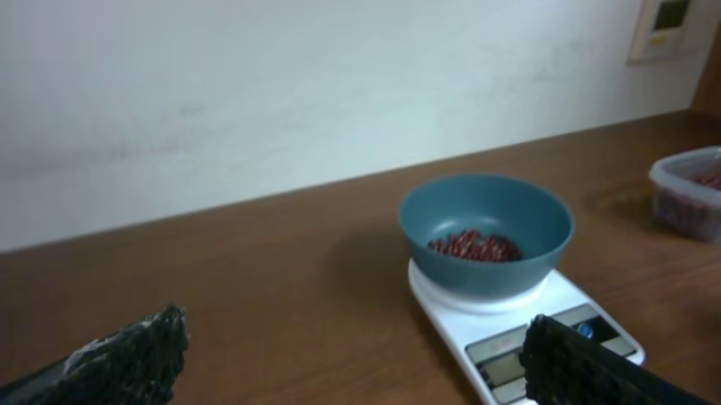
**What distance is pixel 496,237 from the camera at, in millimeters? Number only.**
431

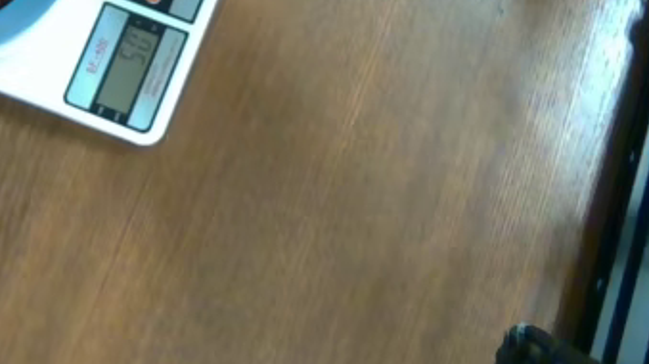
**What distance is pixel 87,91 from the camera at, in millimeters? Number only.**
350

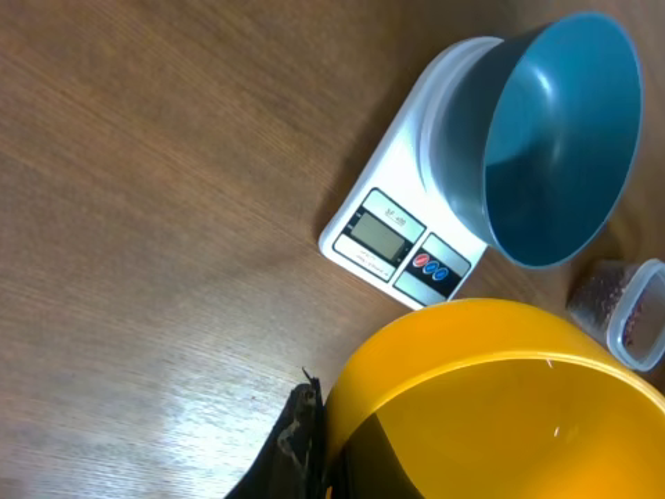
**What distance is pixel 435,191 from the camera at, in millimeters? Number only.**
340

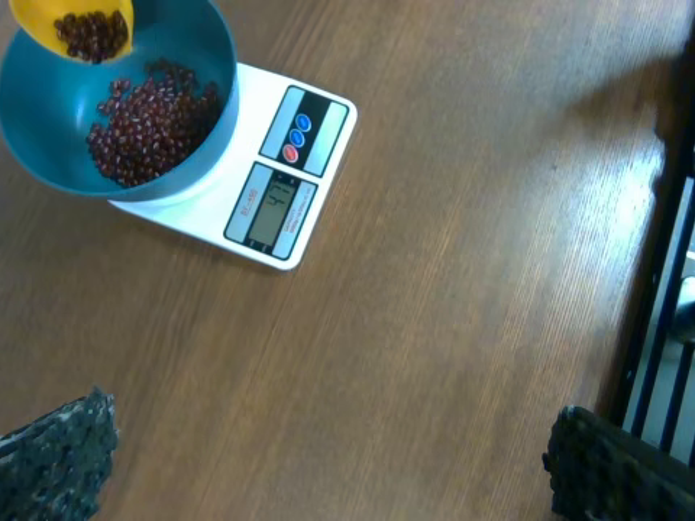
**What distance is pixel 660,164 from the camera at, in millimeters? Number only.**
386

